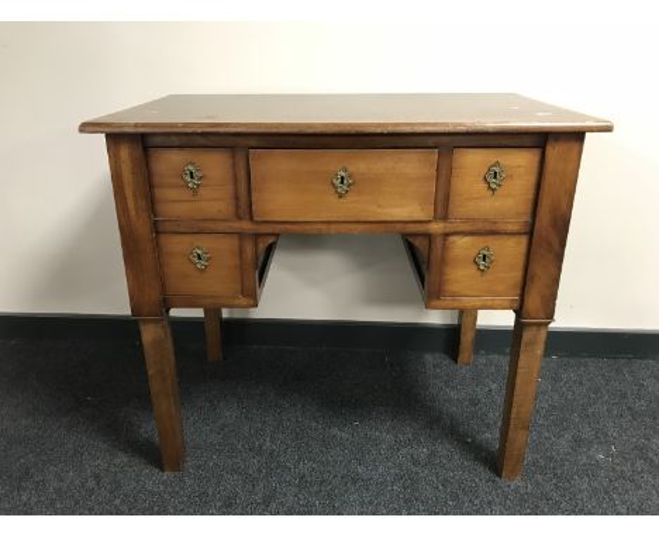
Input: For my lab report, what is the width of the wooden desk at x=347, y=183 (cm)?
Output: 83.0 cm
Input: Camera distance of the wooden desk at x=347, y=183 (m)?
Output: 1.356 m
